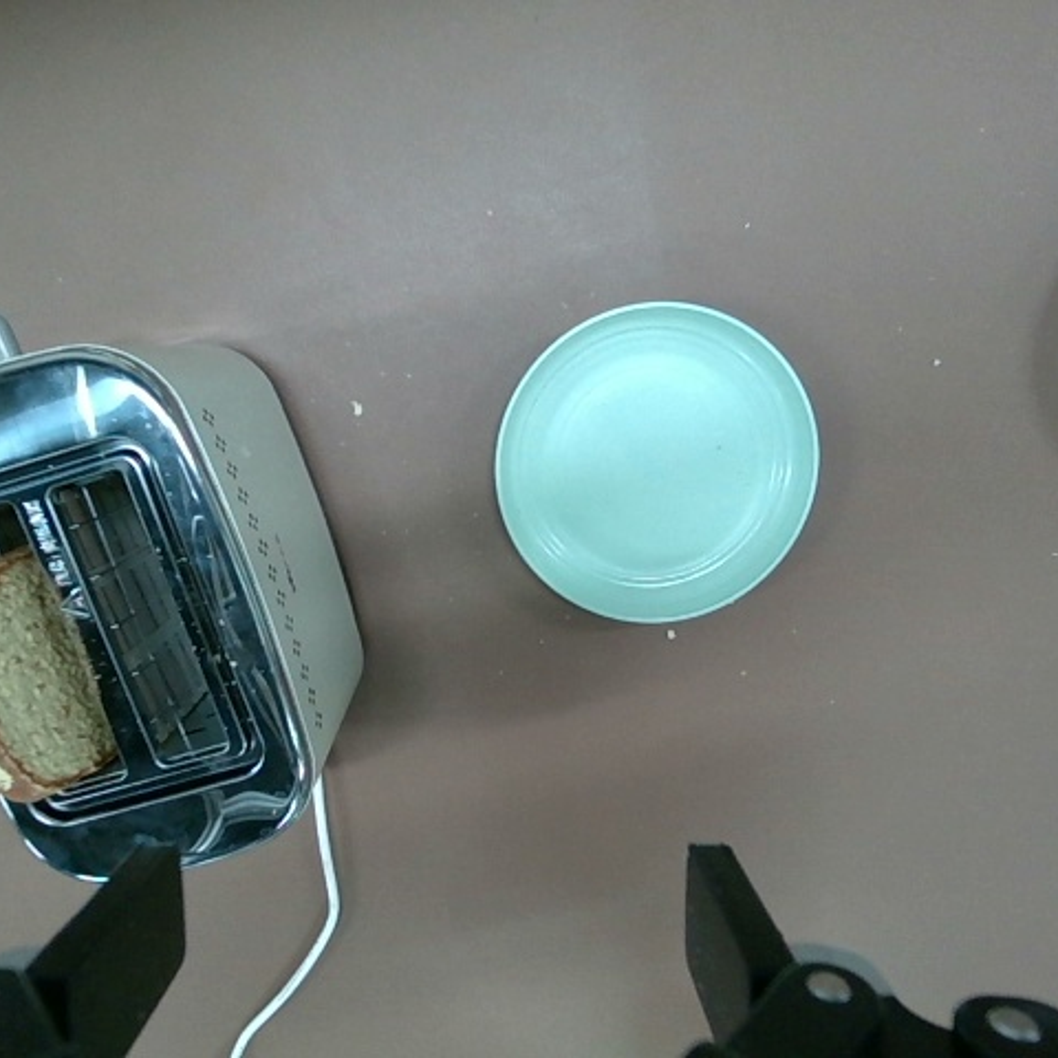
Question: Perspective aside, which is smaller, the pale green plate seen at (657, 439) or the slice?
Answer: slice

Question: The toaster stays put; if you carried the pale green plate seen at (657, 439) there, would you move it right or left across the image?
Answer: left

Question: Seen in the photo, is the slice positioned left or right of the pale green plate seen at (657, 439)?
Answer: left

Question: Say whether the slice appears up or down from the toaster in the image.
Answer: down

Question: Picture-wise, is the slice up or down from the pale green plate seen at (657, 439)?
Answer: down

